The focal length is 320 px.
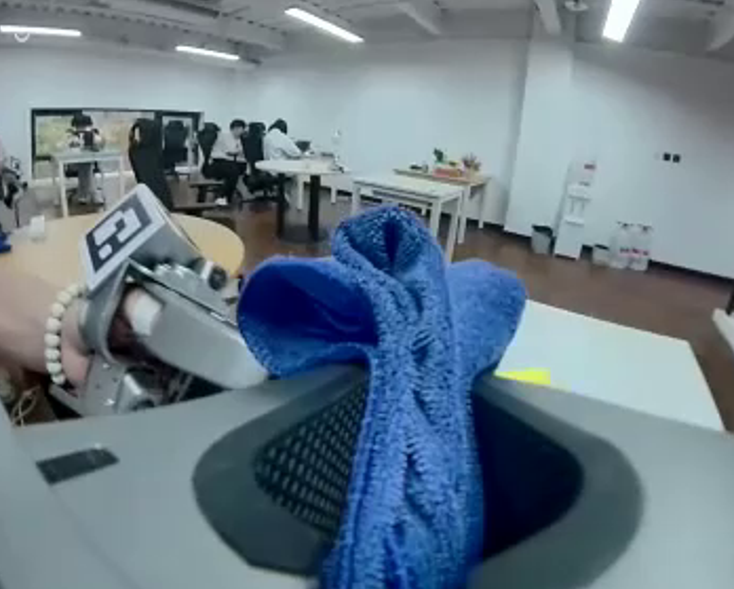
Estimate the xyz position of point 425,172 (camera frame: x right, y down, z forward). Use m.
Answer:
(0.650, -1.388, 3.394)

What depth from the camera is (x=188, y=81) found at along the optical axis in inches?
184.77

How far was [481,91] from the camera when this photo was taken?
325.5 cm

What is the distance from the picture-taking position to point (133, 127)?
1521 mm

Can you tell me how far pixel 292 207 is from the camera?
4351mm

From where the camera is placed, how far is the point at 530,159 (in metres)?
3.225

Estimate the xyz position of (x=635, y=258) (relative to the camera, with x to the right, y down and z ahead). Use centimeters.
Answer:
(305.1, -24.0, 287.7)

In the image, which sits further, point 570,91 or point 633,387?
point 570,91

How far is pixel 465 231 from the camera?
395.6 cm

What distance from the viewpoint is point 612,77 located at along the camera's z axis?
7.670 ft

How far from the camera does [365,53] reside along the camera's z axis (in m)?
3.826

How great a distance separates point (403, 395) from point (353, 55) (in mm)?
5268

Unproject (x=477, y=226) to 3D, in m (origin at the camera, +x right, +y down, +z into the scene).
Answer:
(1.518, -0.892, 4.116)

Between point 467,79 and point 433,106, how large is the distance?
1.945 ft

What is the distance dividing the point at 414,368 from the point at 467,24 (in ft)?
15.210

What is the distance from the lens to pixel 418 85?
3.637 m

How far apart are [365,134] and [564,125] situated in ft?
9.216

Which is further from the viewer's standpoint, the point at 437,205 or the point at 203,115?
the point at 203,115

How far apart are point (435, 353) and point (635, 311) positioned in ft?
10.013

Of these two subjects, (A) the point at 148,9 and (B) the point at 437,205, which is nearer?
(B) the point at 437,205

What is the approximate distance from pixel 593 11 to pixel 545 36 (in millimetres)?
701

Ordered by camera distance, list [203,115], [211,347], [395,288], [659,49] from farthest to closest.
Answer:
1. [203,115]
2. [659,49]
3. [211,347]
4. [395,288]

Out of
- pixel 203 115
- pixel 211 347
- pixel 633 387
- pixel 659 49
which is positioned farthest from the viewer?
pixel 203 115
